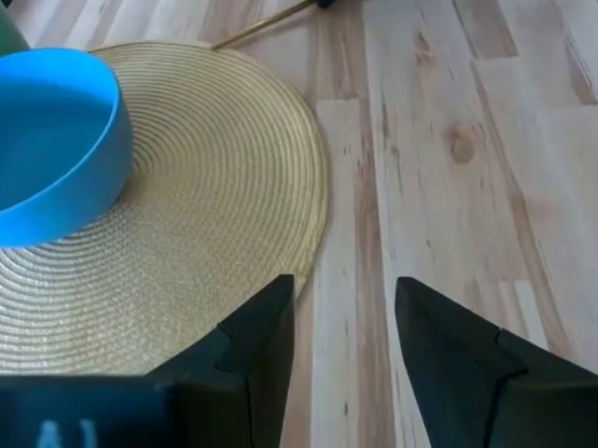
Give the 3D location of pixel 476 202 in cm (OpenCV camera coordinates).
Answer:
(12.2, -1.5, 27.1)

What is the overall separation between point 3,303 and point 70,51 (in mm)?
174

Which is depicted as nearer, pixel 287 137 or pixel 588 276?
pixel 588 276

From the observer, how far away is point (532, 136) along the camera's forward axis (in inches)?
11.61

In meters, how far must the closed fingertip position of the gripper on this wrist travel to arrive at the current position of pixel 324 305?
0.14

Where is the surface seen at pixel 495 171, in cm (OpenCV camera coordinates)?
(14.1, -3.8, 28.3)

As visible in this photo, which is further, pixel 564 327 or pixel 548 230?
pixel 548 230

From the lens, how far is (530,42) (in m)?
0.35

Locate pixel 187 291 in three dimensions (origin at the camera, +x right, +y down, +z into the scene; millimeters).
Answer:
(-70, 43, 257)

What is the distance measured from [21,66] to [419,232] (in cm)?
30.3

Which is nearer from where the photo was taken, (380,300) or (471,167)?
(380,300)

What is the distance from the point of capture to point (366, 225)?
27.1 cm

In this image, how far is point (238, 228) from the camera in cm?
27.8

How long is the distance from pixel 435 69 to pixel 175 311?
0.29m

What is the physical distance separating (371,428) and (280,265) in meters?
0.11

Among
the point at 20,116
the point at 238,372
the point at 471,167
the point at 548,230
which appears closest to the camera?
the point at 238,372

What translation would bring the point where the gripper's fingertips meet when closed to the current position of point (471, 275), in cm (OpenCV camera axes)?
(9.2, 1.2, 13.4)

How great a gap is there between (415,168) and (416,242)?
0.201ft

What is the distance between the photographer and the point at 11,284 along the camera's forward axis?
27.5 cm

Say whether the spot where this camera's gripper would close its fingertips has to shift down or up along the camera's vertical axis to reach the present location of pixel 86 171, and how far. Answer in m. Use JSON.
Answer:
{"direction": "up", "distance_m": 0.050}

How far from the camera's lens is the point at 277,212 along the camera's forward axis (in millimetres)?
281

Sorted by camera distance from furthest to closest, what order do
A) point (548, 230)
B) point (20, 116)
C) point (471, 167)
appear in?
1. point (20, 116)
2. point (471, 167)
3. point (548, 230)

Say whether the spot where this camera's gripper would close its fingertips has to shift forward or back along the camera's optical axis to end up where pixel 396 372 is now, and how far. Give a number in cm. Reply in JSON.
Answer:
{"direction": "forward", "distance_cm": 11.0}

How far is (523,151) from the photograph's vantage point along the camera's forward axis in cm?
28.9

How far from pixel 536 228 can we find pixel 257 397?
0.829ft

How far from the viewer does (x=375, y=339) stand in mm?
230

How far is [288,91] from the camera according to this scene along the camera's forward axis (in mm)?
345
